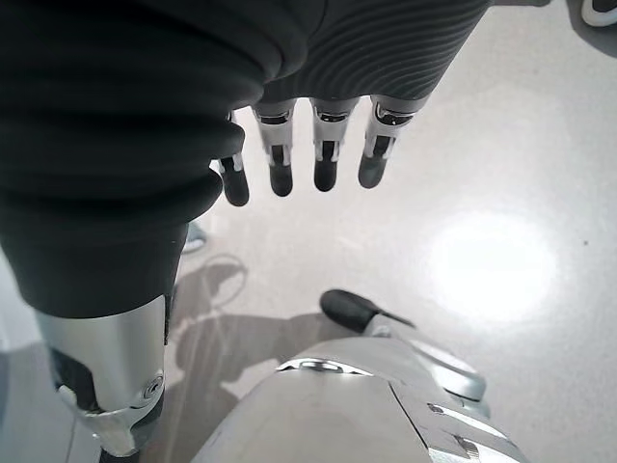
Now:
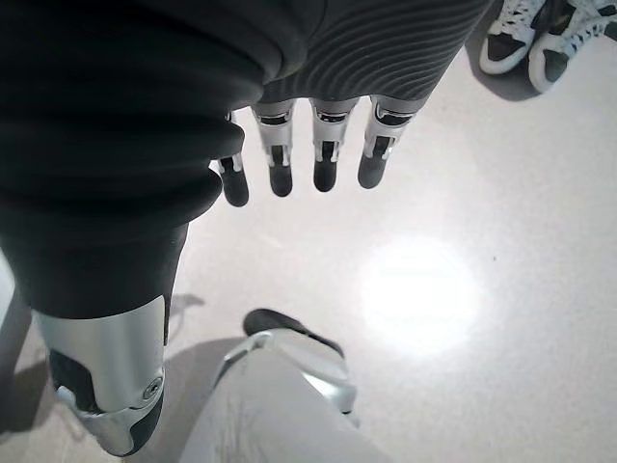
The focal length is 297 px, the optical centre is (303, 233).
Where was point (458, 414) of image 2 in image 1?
[532, 396]
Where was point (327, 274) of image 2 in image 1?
[398, 257]
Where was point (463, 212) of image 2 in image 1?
[552, 192]
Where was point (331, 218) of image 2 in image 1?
[402, 202]
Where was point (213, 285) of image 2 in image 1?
[291, 266]
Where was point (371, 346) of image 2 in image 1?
[443, 328]
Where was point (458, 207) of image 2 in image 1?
[546, 187]
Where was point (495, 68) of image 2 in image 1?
[601, 19]
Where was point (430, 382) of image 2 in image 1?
[504, 364]
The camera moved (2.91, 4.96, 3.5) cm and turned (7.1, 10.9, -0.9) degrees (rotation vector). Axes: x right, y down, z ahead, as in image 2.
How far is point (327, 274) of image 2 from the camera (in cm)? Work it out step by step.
In image 1: (398, 257)
Lens distortion: small
Corrected for the turn = (398, 257) rotated by (-7.1, -10.9, 0.9) degrees = (339, 294)
Disparity in y = 294 - 274 = 20 px
Pixels from centre = 294 - 233 = 61 px
Depth = (focal length · move down - pixels from centre · move ahead) / disparity = (297 · 4.96 - 61 · 3.5) / 20 = (1473.12 - 213.5) / 20 = 1259.62 / 20 = 63.0 cm
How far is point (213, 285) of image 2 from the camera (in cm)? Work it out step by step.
In image 1: (291, 266)
Lens distortion: small
Corrected for the turn = (291, 266) rotated by (-7.1, -10.9, 0.9) degrees = (231, 305)
Disparity in y = 305 - 285 = 20 px
Pixels from centre = 305 - 233 = 72 px
Depth = (focal length · move down - pixels from centre · move ahead) / disparity = (297 · 4.96 - 72 · 3.5) / 20 = (1473.12 - 252) / 20 = 1221.12 / 20 = 61.1 cm
